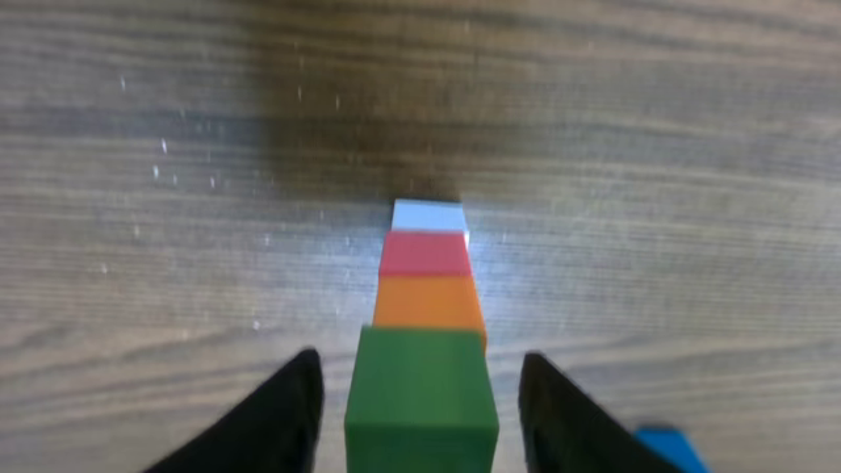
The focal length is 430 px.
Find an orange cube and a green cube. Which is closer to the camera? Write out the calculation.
Orange cube: pixel (422, 301), depth ≈ 10.4 cm
Green cube: pixel (422, 422), depth ≈ 7.1 cm
Compare the depths: 7.1 < 10.4
Closer to the camera: green cube
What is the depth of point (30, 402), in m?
0.204
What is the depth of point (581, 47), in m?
0.143
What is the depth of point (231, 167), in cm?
15.8
